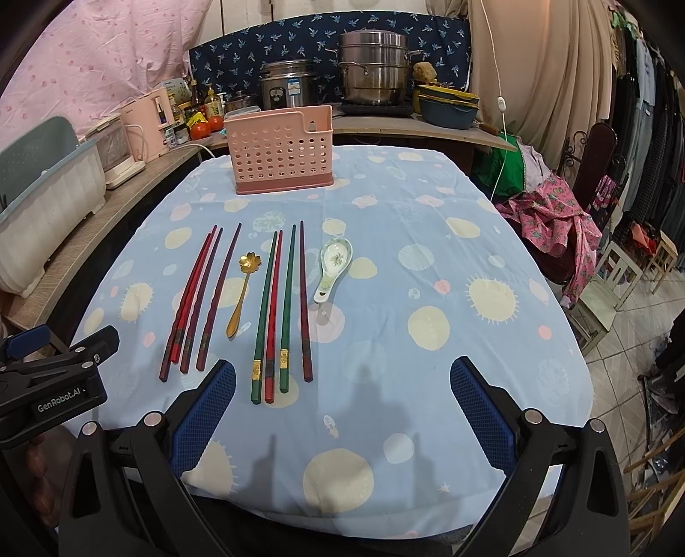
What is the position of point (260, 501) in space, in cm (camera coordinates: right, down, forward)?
(-6.2, 15.7, 14.1)

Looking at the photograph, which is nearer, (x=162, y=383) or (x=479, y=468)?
(x=479, y=468)

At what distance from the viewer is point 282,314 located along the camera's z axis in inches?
10.31

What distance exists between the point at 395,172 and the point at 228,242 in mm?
351

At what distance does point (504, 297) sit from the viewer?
271 millimetres

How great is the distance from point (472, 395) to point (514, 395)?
160mm

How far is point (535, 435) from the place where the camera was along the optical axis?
0.054 meters

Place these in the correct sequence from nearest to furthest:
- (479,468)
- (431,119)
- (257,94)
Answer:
(479,468) < (431,119) < (257,94)

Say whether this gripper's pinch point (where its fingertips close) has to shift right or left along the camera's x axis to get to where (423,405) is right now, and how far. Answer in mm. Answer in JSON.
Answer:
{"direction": "right", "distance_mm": 63}

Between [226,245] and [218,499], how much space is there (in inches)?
12.21

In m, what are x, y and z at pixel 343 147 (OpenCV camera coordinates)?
(-0.003, -0.361, 0.616)

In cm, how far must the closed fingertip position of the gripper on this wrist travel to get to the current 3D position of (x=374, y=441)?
9.5

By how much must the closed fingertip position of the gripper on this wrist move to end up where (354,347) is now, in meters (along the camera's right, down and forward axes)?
(0.008, 0.017, 0.107)

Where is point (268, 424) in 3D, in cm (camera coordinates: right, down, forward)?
(-6.1, 10.9, 18.6)

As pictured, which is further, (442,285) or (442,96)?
(442,96)

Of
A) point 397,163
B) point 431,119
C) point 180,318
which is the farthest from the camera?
point 431,119

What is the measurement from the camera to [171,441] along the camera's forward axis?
5.7 cm

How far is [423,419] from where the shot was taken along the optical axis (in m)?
0.187

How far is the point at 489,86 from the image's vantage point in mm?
829

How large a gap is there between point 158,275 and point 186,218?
0.142m

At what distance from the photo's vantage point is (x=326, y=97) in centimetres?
110.5

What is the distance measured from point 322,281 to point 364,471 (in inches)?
7.78

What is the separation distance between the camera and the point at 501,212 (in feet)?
2.978

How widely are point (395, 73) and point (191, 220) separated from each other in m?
0.880

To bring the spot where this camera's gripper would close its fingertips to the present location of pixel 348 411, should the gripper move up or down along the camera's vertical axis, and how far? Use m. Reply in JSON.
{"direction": "down", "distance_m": 0.062}

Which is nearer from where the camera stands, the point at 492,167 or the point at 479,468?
the point at 479,468

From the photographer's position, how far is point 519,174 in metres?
0.811
